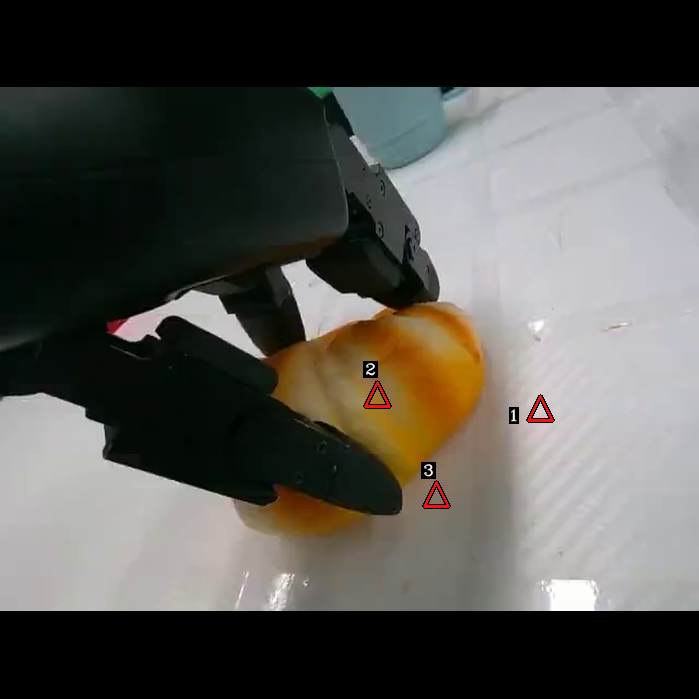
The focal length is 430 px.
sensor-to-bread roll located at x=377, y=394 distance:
12.6 centimetres.
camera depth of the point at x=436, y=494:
13.6 centimetres.
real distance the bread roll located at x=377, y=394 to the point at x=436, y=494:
4.0 centimetres.
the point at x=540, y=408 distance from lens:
13.8 centimetres.
